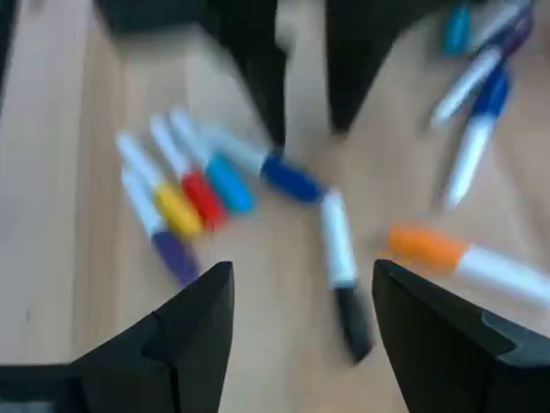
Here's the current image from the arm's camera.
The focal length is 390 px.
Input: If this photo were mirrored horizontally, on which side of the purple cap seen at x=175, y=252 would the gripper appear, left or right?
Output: left
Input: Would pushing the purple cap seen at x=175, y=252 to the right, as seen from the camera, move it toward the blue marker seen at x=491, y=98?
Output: yes
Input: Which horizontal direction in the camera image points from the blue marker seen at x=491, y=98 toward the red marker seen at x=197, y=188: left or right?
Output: left
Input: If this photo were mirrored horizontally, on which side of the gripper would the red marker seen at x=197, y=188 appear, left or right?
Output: right
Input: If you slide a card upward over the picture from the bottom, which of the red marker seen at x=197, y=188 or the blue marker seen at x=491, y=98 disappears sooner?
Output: the red marker
